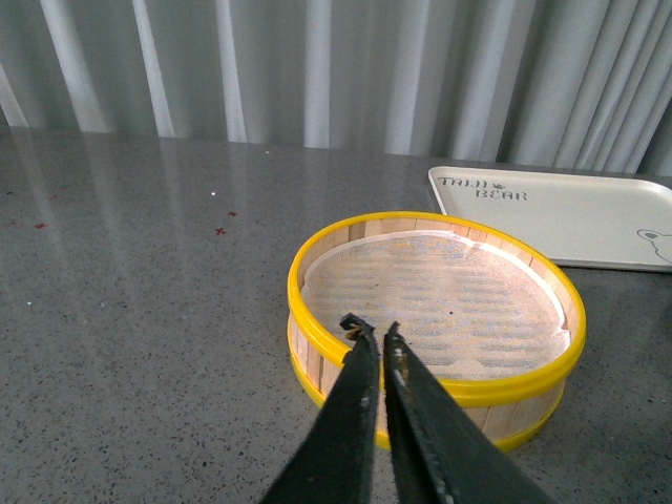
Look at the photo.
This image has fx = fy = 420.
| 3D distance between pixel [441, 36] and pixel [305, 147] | 11.5 inches |
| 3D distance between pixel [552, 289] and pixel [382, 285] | 5.4 inches |
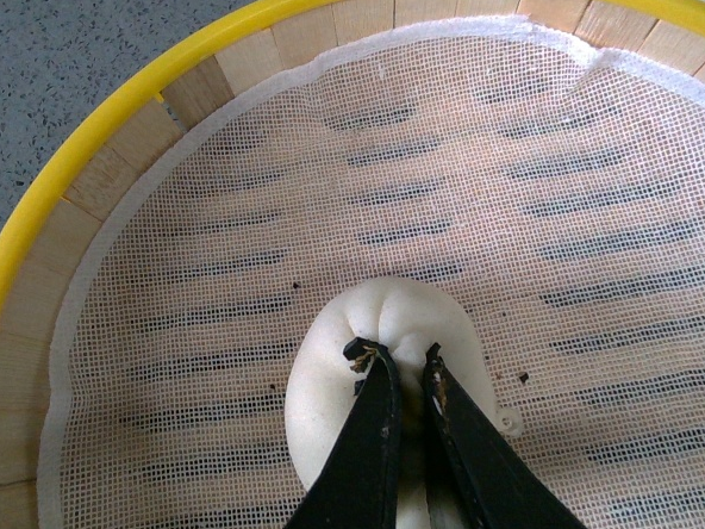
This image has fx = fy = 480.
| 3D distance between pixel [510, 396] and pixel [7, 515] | 4.7 inches |
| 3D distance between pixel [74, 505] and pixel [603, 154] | 6.6 inches |
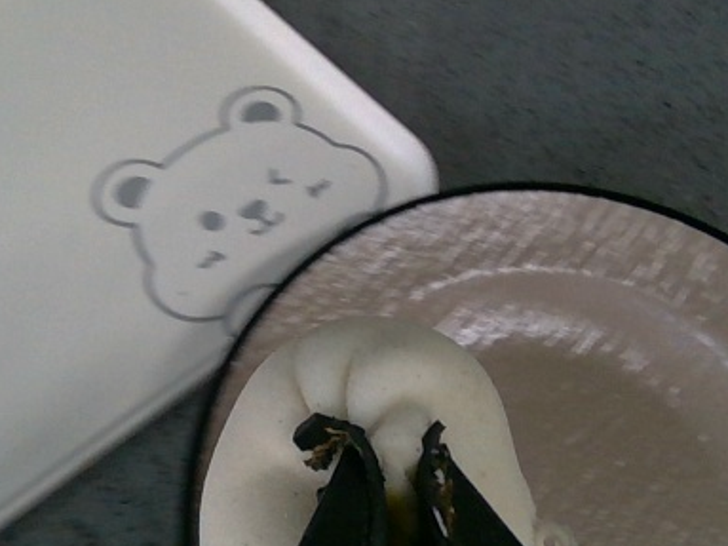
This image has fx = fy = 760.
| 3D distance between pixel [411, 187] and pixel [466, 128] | 1.8 inches |
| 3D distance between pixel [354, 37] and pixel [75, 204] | 6.3 inches |
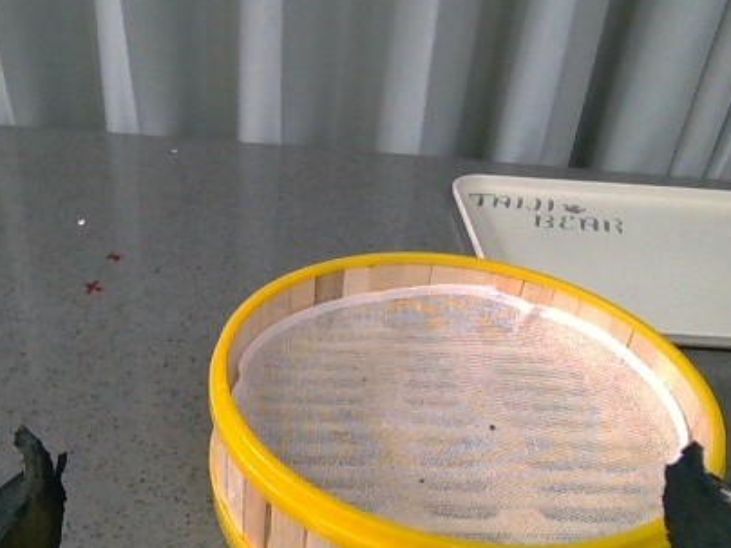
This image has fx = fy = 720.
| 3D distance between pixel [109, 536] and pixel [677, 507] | 10.3 inches |
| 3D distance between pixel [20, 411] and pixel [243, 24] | 19.1 inches |
